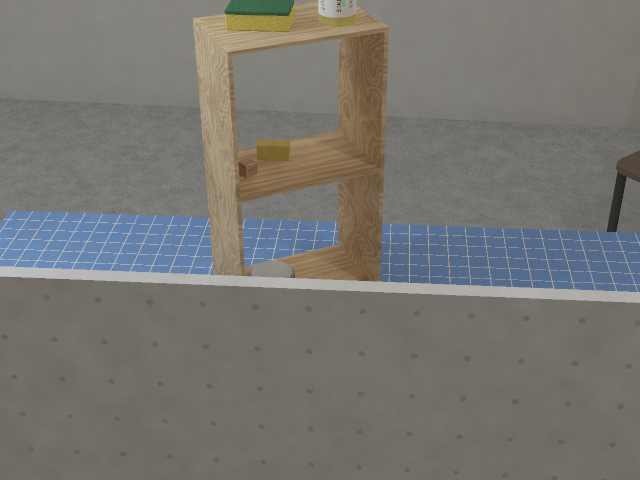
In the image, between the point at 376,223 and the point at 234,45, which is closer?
the point at 234,45

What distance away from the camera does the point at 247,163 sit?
1575mm

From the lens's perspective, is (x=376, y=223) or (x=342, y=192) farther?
(x=342, y=192)

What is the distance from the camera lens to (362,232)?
5.724 feet

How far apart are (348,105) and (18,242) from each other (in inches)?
29.59

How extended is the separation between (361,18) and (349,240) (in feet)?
1.54

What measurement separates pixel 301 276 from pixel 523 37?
7.892 ft

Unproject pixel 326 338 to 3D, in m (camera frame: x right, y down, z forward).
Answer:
(0.007, 0.110, 1.037)

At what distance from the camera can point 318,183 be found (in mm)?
1570

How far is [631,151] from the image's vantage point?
3776 millimetres

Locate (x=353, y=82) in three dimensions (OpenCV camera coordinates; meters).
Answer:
(0.059, -0.278, 1.633)

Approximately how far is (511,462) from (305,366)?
28.0 centimetres

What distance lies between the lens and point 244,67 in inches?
159.65

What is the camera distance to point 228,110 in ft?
4.75

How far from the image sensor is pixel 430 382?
1.06m

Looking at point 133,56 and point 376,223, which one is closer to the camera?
point 376,223

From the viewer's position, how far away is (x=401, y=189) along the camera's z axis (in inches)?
138.35
